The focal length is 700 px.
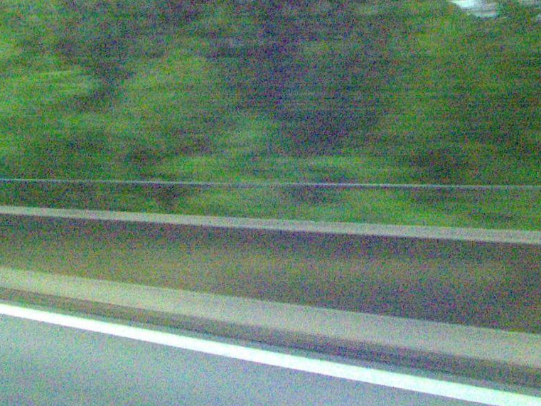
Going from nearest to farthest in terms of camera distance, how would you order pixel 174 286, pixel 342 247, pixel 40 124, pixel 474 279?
pixel 474 279
pixel 342 247
pixel 174 286
pixel 40 124

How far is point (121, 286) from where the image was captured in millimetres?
7950

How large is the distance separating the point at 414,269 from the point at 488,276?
2.11 feet

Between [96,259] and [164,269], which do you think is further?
[96,259]

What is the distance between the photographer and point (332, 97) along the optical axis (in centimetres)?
1961

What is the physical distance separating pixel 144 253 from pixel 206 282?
0.93 meters

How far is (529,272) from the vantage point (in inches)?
213

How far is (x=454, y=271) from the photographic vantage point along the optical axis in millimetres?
5763

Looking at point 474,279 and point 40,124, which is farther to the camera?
point 40,124

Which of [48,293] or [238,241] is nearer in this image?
[238,241]

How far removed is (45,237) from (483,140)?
11.7 metres

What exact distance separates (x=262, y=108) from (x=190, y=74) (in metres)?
4.20

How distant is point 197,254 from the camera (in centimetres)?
741

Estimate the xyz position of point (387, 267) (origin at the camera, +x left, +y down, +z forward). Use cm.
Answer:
(-103, 54, 613)

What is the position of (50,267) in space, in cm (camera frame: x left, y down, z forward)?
(268, 75, 877)

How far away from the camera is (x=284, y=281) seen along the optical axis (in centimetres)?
674

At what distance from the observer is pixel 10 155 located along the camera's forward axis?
18.0 metres

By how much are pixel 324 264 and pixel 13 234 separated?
4.67 metres

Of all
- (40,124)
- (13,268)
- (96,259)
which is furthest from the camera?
(40,124)

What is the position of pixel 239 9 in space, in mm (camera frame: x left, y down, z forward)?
(1006, -6295, 23333)

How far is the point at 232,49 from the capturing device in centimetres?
2142

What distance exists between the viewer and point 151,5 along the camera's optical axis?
2451cm

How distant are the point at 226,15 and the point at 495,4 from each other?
38.7 ft
